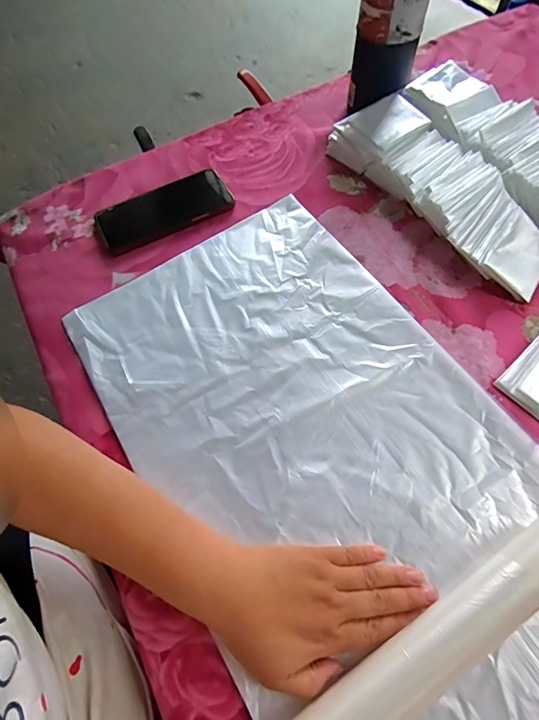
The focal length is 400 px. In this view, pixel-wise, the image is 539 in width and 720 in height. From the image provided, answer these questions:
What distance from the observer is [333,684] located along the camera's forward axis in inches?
10.57

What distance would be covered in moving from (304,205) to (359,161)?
8.9 centimetres

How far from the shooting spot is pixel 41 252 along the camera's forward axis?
48.3 cm

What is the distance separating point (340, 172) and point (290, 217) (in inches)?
3.90

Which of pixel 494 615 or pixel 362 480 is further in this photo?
pixel 362 480

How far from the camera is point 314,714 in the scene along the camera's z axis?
0.257 m

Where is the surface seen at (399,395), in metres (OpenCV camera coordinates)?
(0.120, 0.033, 0.374)

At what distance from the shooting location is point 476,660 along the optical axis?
26.1 centimetres

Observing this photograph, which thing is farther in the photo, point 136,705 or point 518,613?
point 136,705

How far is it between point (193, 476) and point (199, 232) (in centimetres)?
28.6

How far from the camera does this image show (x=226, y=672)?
0.288m

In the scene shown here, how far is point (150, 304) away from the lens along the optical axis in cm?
44.1

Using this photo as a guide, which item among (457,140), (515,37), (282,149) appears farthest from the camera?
(515,37)

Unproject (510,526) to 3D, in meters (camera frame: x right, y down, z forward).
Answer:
(0.193, 0.133, 0.323)

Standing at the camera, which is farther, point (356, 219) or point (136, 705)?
point (356, 219)

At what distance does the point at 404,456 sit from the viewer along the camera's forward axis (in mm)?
351

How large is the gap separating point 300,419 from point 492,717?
0.242m

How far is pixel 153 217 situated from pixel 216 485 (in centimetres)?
34.3

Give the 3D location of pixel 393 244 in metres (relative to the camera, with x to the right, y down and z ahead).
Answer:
(0.140, -0.130, 0.459)

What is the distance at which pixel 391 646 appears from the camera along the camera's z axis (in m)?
0.273

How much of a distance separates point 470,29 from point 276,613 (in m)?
0.847

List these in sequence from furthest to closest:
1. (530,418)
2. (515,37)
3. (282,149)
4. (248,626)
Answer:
(515,37)
(282,149)
(530,418)
(248,626)

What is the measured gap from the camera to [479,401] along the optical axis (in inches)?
14.48
